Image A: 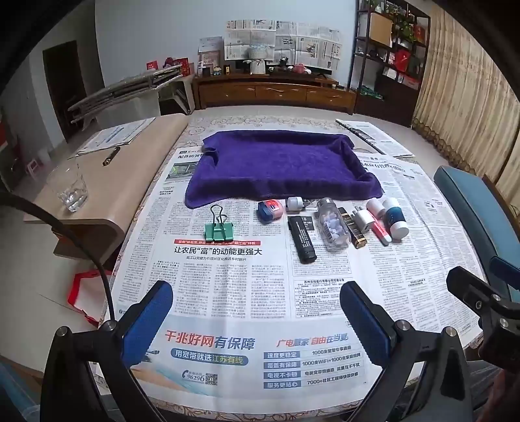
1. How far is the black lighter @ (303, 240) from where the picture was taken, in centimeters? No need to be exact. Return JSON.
{"result_cm": 29}
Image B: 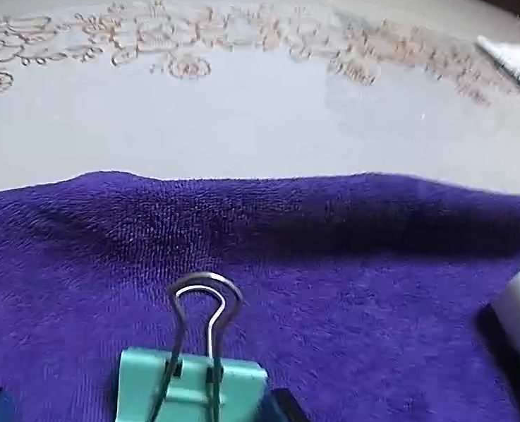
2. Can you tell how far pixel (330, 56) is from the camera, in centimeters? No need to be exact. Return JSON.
{"result_cm": 29}
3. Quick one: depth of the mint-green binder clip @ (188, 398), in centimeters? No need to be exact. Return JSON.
{"result_cm": 11}
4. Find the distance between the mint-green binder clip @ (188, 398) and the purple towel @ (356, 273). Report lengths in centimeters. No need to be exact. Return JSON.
{"result_cm": 8}
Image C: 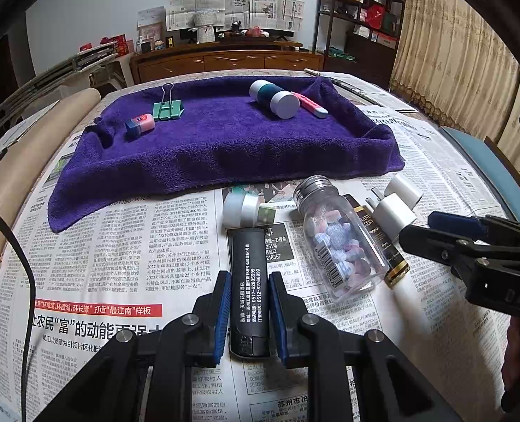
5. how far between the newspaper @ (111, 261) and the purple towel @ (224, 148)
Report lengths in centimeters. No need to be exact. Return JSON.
{"result_cm": 12}
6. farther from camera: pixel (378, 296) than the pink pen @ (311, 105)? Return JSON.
{"result": false}
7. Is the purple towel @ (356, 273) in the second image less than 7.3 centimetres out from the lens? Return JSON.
{"result": false}
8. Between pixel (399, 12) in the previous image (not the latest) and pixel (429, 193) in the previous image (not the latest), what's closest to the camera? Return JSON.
{"result": "pixel (429, 193) in the previous image (not the latest)"}
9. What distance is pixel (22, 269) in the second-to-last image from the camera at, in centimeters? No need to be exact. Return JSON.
{"result_cm": 12}
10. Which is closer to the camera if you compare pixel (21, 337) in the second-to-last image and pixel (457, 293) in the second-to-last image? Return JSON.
{"result": "pixel (21, 337) in the second-to-last image"}
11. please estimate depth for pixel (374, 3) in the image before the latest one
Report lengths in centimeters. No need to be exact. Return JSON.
{"result_cm": 154}
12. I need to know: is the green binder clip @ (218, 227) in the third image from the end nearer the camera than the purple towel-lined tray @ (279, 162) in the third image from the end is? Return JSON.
{"result": true}
